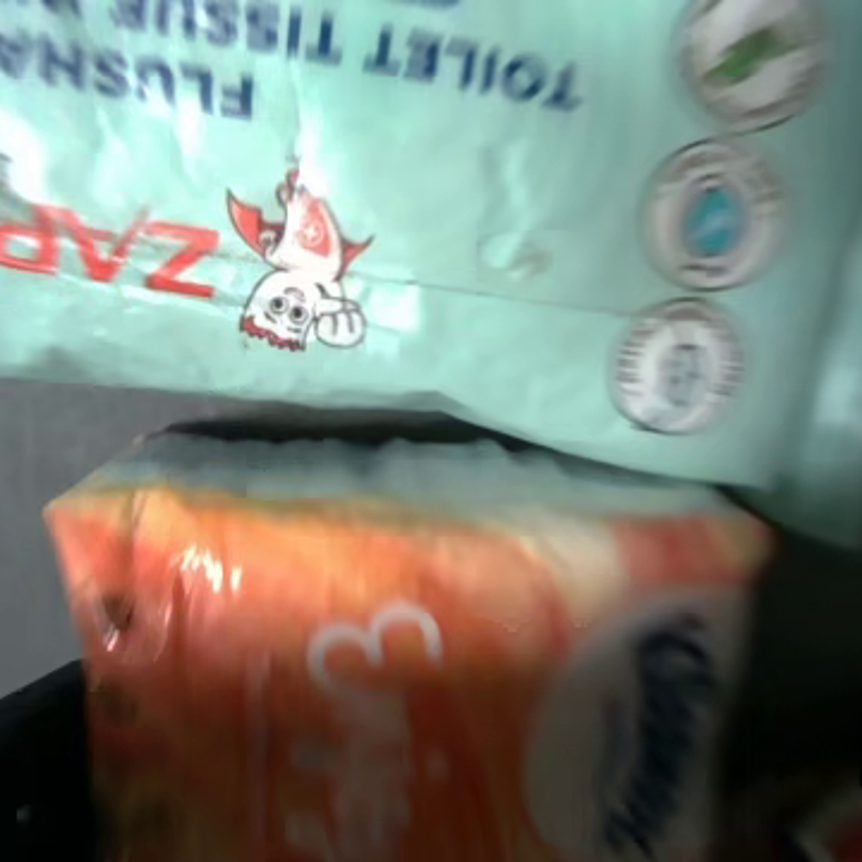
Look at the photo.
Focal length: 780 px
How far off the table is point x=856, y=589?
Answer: Its height is 0.0 centimetres.
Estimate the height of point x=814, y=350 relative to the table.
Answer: It's 1.8 centimetres up.
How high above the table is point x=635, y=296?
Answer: Its height is 2.1 centimetres.
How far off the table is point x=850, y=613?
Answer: It's 0.0 centimetres up.
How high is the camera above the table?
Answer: The camera is at 9.9 centimetres.
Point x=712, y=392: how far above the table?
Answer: It's 2.0 centimetres up.
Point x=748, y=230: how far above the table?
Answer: It's 2.1 centimetres up.
